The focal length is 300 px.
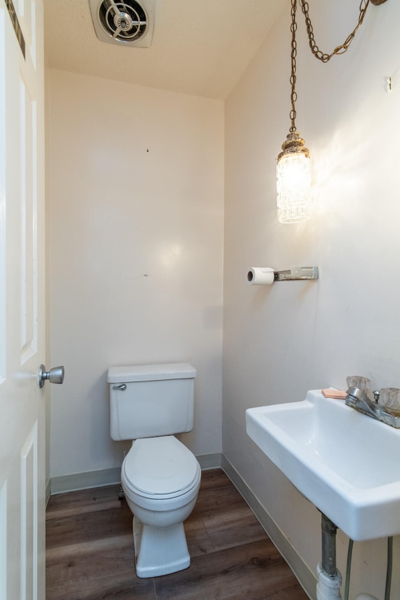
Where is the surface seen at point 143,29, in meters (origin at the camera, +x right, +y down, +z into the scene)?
(-0.27, -1.29, 1.40)

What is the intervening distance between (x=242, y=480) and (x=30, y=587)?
1.29 metres

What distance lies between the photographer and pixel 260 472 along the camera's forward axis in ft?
5.10

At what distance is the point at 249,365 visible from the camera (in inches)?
66.4

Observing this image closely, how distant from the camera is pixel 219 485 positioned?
73.2 inches

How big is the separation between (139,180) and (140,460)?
158 centimetres

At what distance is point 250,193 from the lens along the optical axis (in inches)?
64.7

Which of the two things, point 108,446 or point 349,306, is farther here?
point 108,446

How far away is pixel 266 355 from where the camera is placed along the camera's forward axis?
4.94 feet

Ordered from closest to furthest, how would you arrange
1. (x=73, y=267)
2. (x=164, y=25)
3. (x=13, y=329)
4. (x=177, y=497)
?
(x=13, y=329), (x=177, y=497), (x=164, y=25), (x=73, y=267)

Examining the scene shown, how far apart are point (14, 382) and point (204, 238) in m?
1.56

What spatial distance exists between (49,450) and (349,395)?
172 centimetres

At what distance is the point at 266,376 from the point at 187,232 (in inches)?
41.1

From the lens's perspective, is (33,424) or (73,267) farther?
(73,267)

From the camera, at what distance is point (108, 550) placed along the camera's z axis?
139cm

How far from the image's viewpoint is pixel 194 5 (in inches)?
51.5

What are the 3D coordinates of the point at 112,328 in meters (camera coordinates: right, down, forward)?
(-0.54, 0.18, 1.84)

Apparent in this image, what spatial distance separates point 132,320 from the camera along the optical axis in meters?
1.87

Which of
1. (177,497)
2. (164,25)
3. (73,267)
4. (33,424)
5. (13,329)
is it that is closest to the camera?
(13,329)

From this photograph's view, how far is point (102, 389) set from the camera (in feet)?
6.00

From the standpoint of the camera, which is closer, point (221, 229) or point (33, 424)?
point (33, 424)

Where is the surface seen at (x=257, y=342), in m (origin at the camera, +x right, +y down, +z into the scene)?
(0.31, 0.23, 1.59)

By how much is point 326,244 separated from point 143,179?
1.27 meters
